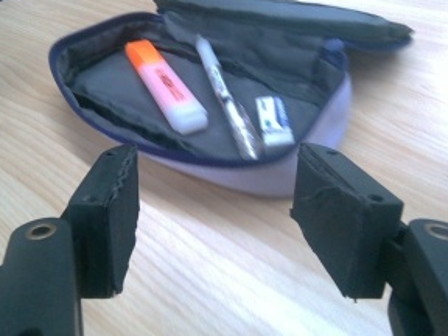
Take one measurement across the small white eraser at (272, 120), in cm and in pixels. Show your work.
True size ≈ 1.7 cm
Edges: (261, 123), (287, 118)
Size in the image = √((287 - 261)² + (123 - 118)²) = 26 px
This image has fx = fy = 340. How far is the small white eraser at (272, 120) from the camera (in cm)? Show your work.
Depth = focal length × true size / size in the image = 340 × 1.7 / 26 = 22.2 cm
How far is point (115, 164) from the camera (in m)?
0.089
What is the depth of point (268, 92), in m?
0.247
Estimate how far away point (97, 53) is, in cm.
29.7
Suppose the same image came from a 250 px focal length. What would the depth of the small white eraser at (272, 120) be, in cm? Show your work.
Depth = focal length × true size / size in the image = 250 × 1.7 / 26 = 16.3 cm
